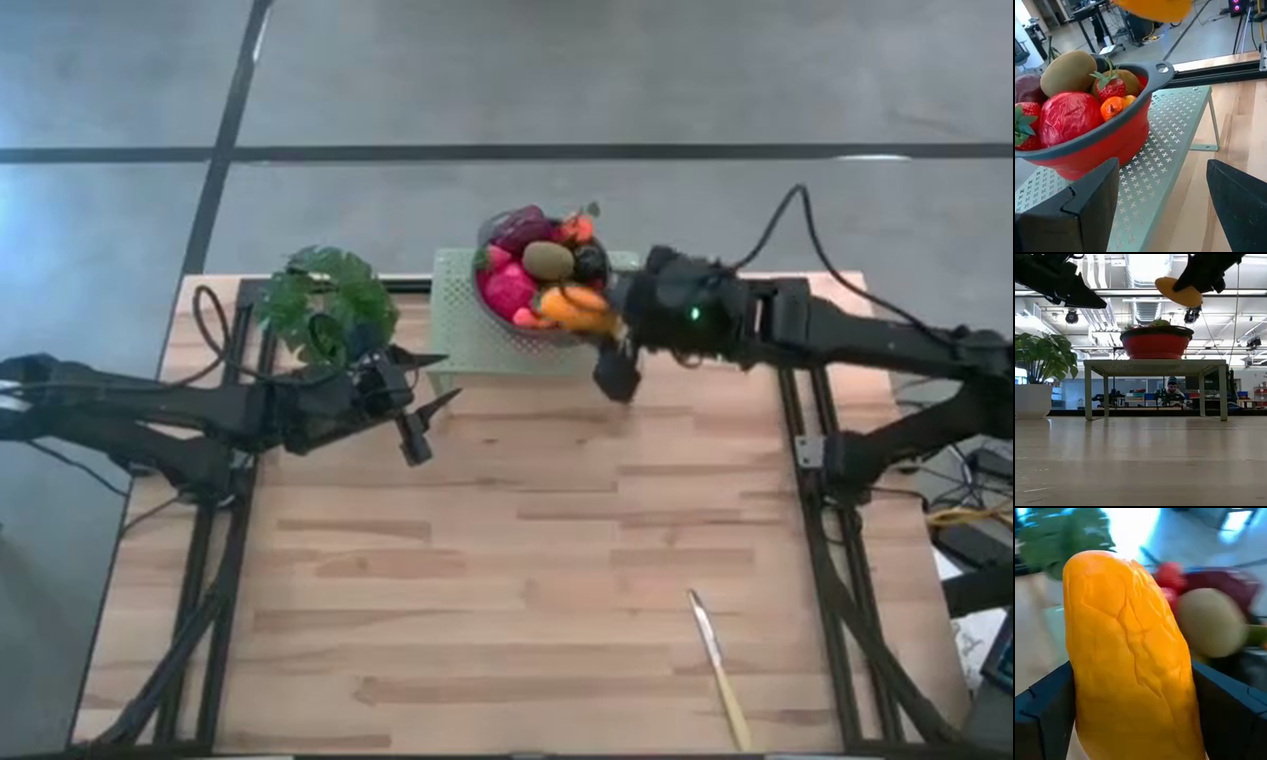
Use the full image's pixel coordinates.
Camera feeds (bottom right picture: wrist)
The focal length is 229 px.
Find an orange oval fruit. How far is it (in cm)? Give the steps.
Location: (1130, 648)
Edges: (1071, 664), (1188, 650)
Apparent size = sqrt((1188 - 1071)**2 + (664 - 650)**2) = 118 px
Real size ~ 4.7 cm
Distance = focal length * real size / apparent size = 229 * 4.7 / 118 = 9.1 cm
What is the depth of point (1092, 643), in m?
0.087
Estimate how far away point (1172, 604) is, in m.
0.223
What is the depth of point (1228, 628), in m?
0.187
